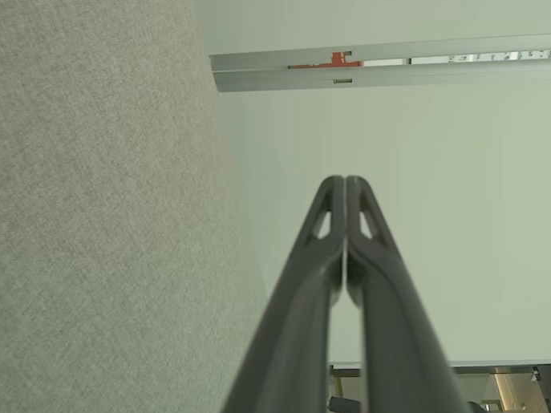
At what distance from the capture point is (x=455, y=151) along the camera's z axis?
29.78 inches

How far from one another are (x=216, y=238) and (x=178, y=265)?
0.247 ft

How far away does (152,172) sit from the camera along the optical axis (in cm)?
27.9

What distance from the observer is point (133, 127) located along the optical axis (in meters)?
0.257

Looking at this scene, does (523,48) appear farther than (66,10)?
Yes

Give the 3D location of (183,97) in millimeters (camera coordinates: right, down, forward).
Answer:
(-74, -89, 325)

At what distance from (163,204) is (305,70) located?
0.499m

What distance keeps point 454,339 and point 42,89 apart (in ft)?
4.055

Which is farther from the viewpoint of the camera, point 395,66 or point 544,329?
point 544,329

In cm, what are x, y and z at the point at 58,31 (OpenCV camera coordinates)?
(-10.6, -8.5, 19.7)

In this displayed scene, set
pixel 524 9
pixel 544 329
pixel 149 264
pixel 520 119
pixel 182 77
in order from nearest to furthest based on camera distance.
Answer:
pixel 149 264 < pixel 182 77 < pixel 524 9 < pixel 520 119 < pixel 544 329

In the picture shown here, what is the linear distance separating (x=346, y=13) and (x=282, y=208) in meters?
0.457

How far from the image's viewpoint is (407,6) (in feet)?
1.973

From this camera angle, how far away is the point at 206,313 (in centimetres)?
36.2

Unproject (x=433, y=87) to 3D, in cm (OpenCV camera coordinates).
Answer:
(29.3, -22.0, 68.2)

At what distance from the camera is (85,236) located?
22.0 centimetres

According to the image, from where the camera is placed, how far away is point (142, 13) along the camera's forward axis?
0.265 meters

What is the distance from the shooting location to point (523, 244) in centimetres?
88.5

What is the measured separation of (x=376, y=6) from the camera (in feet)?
2.007

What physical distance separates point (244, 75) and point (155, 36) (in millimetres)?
473

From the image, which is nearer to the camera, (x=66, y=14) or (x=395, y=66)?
(x=66, y=14)

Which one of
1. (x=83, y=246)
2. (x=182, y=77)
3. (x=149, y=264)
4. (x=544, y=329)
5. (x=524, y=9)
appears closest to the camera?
(x=83, y=246)

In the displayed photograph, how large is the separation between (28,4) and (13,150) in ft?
0.219
